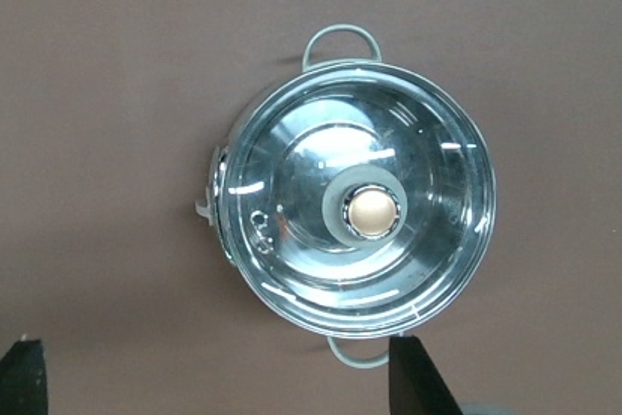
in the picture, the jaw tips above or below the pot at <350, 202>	below
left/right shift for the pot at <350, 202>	right by 9 centimeters
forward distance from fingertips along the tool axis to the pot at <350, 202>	29 centimeters
